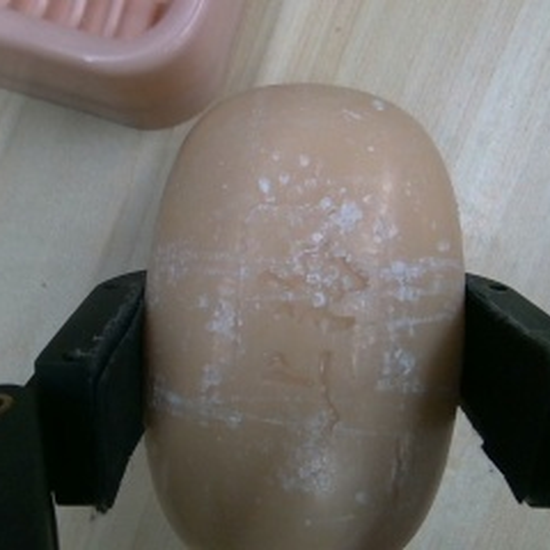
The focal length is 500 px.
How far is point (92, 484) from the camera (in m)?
0.069
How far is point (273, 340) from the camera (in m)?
0.072
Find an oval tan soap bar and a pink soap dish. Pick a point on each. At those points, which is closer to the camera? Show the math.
Oval tan soap bar: at (305, 276), depth ≈ 7.2 cm
Pink soap dish: at (118, 58), depth ≈ 10.0 cm
Comparison: 7.2 < 10.0
Closer: oval tan soap bar
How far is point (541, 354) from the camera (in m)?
0.069
